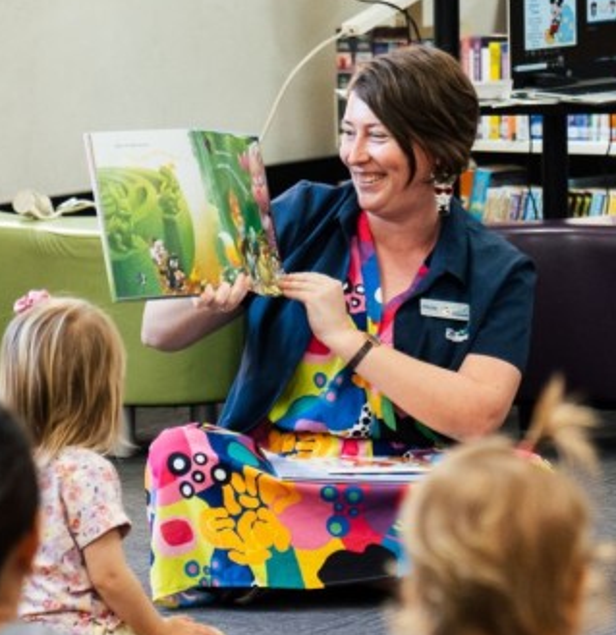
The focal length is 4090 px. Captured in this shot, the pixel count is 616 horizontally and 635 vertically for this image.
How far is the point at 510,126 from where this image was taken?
11.2 metres

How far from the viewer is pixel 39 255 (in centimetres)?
901

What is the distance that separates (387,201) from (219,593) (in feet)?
2.58

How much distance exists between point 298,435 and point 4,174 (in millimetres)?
3390

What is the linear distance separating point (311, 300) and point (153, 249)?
341 millimetres

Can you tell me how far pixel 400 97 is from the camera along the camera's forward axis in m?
6.78

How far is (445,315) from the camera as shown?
680cm

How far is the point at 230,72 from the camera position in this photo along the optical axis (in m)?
11.2

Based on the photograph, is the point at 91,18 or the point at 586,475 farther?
the point at 91,18

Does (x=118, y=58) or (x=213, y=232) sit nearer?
(x=213, y=232)

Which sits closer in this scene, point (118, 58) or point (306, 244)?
point (306, 244)

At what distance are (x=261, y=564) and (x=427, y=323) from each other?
521mm

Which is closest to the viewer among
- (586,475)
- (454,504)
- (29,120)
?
(454,504)

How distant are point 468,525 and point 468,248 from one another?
13.2 ft

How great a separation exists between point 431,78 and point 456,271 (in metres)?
0.32

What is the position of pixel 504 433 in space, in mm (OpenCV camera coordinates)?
(442, 260, 9193)

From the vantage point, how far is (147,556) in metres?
7.61

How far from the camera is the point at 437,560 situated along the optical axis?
113 inches

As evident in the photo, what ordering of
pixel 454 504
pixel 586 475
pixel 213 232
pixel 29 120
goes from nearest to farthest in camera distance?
pixel 454 504 → pixel 213 232 → pixel 586 475 → pixel 29 120

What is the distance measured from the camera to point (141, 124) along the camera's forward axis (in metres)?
10.9

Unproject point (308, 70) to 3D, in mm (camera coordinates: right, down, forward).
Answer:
(0, -701, 11597)

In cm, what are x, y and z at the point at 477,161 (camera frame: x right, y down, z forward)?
(48, -44, 1163)

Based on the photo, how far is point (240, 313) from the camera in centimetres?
718
